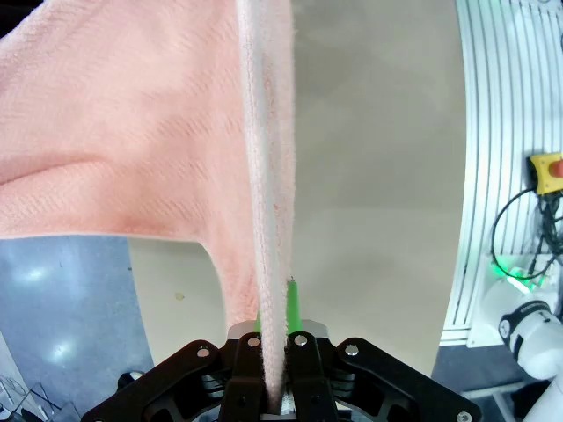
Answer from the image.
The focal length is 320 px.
Prompt: Determine whether pixel (95,390) is located at a distance greater than 1300 millimetres from the camera.
Response: Yes.

Prompt: Given pixel (425,334) and pixel (22,356), return the one farther from the camera.
Response: Pixel (22,356).

Prompt: Pixel (406,209) vs pixel (93,323), which is nearer the lens?
Response: Pixel (406,209).

Prompt: hey which is further back, pixel (365,34) or pixel (501,215)
Response: Pixel (501,215).

Prompt: How far are pixel (93,323) and pixel (365,34) from each other? Roughly is fine. Don't use digits.
Response: Two thousand one hundred ninety-nine millimetres.

